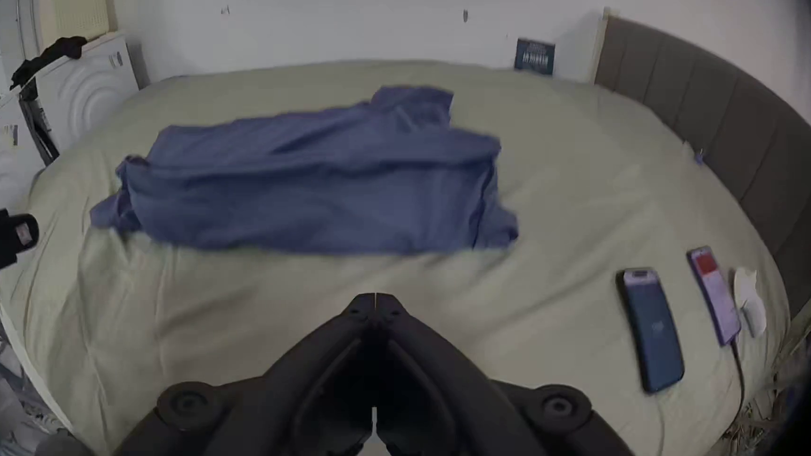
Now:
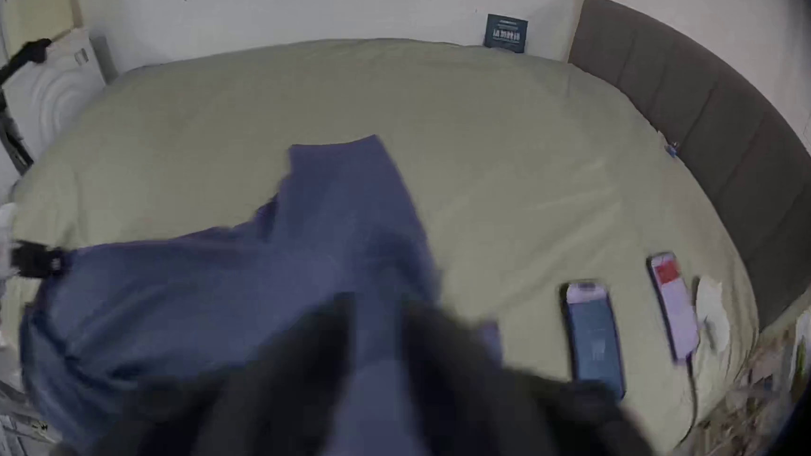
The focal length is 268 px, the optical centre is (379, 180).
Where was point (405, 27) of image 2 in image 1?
[439, 50]
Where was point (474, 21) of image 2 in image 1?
[505, 45]
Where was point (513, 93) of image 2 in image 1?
[548, 108]
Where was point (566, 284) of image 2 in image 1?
[621, 272]
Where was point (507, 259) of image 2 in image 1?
[564, 250]
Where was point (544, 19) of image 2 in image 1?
[571, 42]
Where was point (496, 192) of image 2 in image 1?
[546, 191]
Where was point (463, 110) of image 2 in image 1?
[505, 121]
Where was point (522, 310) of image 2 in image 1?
[583, 296]
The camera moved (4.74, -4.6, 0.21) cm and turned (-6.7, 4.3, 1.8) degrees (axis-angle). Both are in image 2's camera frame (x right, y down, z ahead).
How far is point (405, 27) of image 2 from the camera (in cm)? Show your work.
In image 1: (439, 50)
Lens distortion: too large to triangulate
Depth by eye: about 88.7 cm
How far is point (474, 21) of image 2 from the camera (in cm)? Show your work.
In image 1: (505, 45)
Lens distortion: too large to triangulate
Depth by eye: about 86.2 cm
